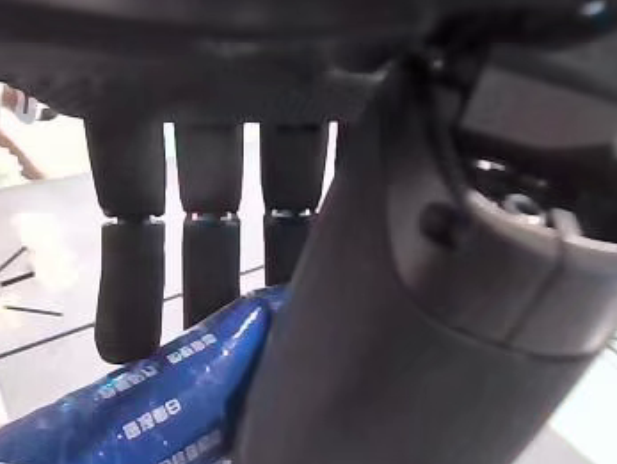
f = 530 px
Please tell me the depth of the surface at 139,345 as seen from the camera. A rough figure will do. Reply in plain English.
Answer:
Somewhere near 13 cm.
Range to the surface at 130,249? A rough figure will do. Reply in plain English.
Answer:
About 13 cm from the camera.
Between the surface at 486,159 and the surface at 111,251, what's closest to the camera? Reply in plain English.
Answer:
The surface at 486,159 sits closer.
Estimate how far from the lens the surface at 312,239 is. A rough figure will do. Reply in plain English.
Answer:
I'd estimate 7 cm.
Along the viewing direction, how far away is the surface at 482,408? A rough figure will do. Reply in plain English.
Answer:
Roughly 7 cm.
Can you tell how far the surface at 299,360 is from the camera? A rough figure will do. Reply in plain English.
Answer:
Maybe 7 cm.
